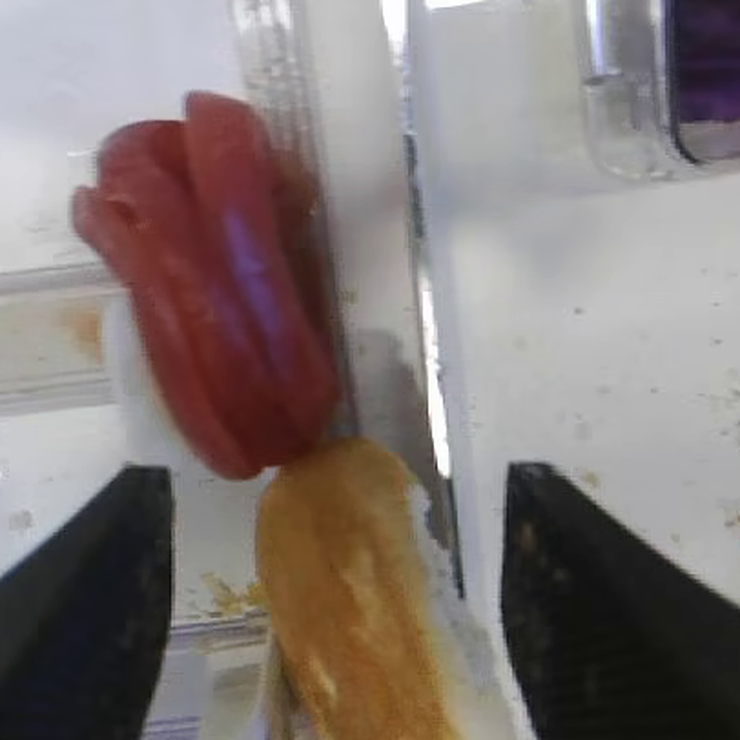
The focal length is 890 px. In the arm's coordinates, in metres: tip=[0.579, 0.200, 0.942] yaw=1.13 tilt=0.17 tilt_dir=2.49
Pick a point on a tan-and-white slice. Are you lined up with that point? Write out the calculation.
Tan-and-white slice: pixel (358, 640)
Going straight down, the gripper lands at: (322, 389)
Offset right in the image ≈ 0.007 m
Offset up in the image ≈ -0.055 m
Image right, in the arm's axes = (cos(yaw), sin(yaw)) = (cos(1.13), sin(1.13)) = (0.427, 0.904)
Image up, in the arm's axes = (-sin(yaw), cos(yaw)) = (-0.904, 0.427)
Move = offset right · image right + offset up · image up = 0.007 · (0.427, 0.904) + (-0.055) · (-0.904, 0.427) = (0.053, -0.017) m
Target = tip + move = (0.579, 0.200) + (0.053, -0.017) = (0.632, 0.183) m
Distance to move = √(0.053² + (-0.017)²) = 0.056 m
Lined up (within 0.02 m)? 0.056 ≥ 0.02, so no
